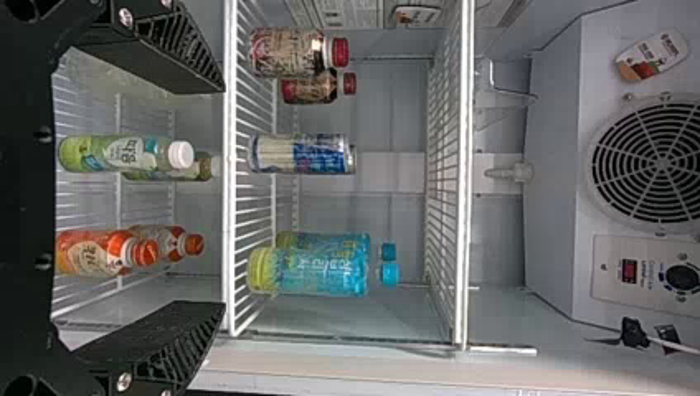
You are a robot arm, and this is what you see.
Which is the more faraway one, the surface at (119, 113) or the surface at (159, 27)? surface at (119, 113)
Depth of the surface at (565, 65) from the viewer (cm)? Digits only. 57.4
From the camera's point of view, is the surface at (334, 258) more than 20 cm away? yes
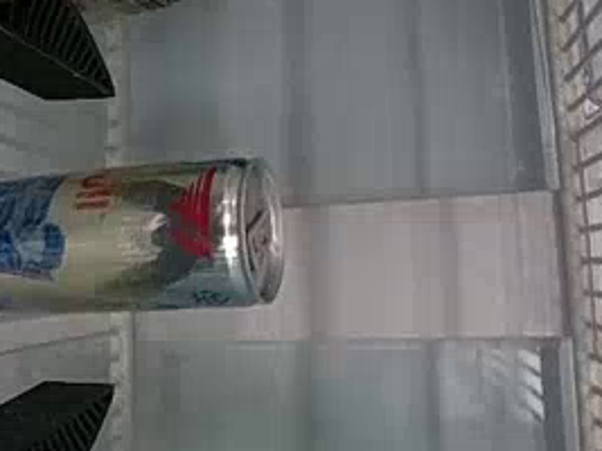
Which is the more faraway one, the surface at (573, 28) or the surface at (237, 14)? surface at (237, 14)
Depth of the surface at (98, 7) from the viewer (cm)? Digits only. 20.7
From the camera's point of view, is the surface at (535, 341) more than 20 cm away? yes
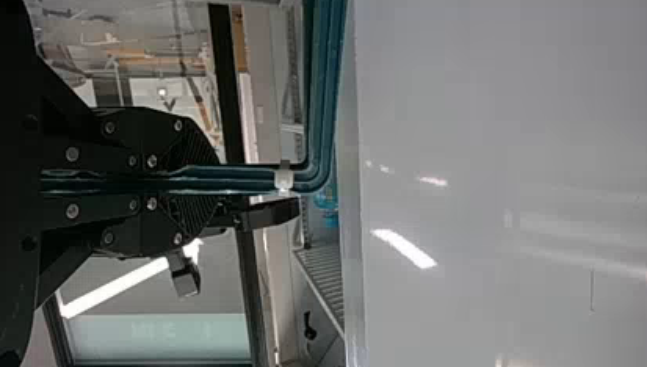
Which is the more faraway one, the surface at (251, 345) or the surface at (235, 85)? surface at (251, 345)
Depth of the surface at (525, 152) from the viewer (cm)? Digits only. 27.4
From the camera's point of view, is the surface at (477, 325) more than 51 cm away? no
